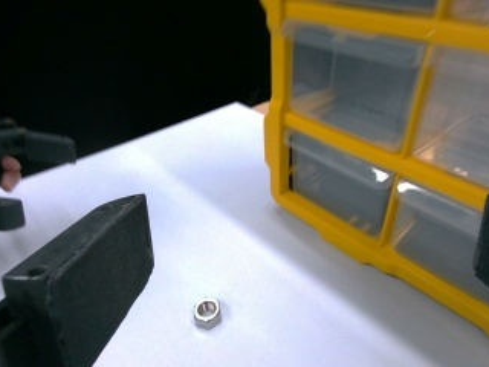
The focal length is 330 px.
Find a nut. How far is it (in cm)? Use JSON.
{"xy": [207, 308], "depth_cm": 27.6}
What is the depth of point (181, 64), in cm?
139.1
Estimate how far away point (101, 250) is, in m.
0.070
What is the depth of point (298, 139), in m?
0.316
